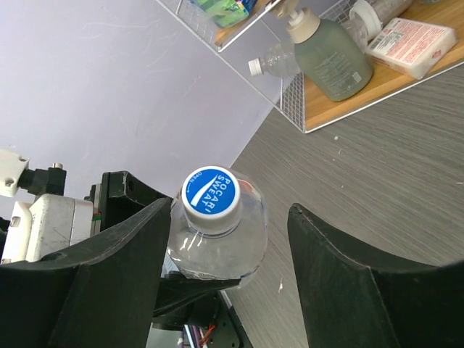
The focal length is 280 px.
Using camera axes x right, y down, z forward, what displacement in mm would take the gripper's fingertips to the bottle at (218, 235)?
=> [-5, 16, 8]
